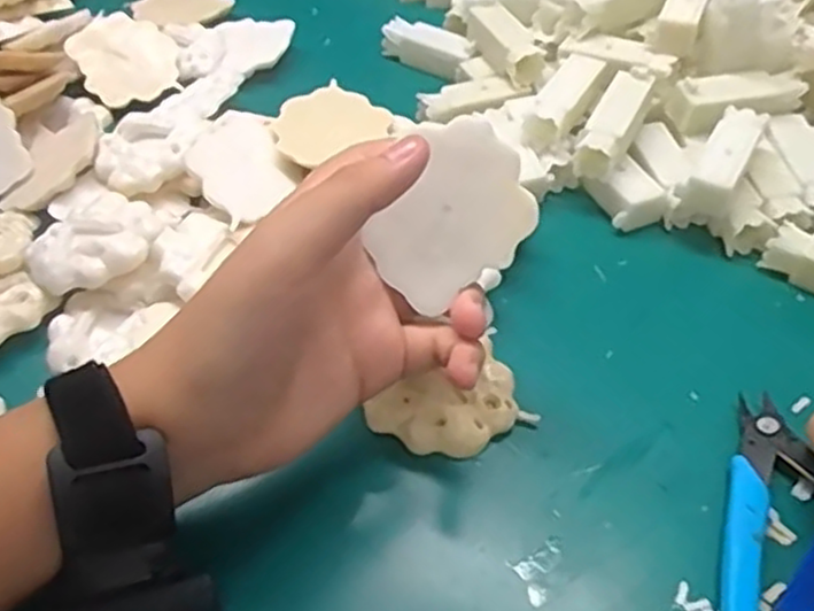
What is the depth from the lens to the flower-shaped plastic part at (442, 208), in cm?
29.8
